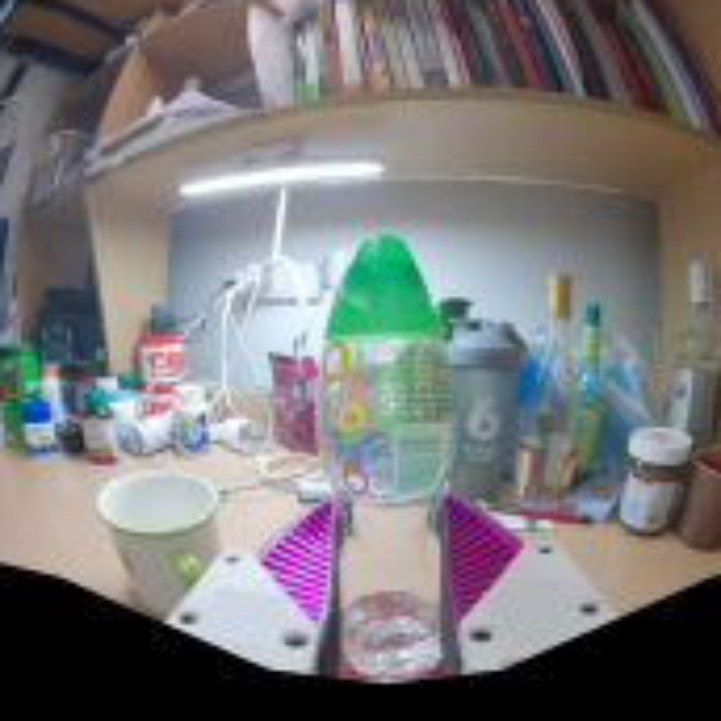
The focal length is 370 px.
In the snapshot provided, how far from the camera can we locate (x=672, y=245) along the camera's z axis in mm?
414

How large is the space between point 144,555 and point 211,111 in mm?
407

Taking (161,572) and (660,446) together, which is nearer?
(161,572)

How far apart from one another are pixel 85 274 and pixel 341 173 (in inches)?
32.90

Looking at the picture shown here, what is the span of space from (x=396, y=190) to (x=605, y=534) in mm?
675

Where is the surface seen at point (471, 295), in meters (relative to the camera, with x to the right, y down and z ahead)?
(0.208, -0.122, 0.662)

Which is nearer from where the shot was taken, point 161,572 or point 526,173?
point 161,572

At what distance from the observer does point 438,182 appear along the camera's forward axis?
64.8cm

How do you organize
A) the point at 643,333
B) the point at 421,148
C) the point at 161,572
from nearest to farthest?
the point at 161,572 → the point at 421,148 → the point at 643,333

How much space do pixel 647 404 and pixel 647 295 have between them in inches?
12.88

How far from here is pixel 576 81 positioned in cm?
24.9

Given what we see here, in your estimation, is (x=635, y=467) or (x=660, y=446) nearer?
(x=660, y=446)

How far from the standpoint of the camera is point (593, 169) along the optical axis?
403 mm

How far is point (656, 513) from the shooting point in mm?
258

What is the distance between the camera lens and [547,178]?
474 mm

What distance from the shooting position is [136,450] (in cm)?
49.5

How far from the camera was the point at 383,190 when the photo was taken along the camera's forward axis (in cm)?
67.7

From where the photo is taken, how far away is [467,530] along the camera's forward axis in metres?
0.111

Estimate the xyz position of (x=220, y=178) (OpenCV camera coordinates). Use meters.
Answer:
(-0.198, -0.249, 0.435)

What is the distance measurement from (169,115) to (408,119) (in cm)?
26.2

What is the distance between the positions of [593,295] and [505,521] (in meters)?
0.490

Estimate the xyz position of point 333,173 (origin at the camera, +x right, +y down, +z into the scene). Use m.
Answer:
(-0.038, -0.241, 0.432)

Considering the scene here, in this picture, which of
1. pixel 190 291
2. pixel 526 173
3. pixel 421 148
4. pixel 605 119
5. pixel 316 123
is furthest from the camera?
pixel 190 291
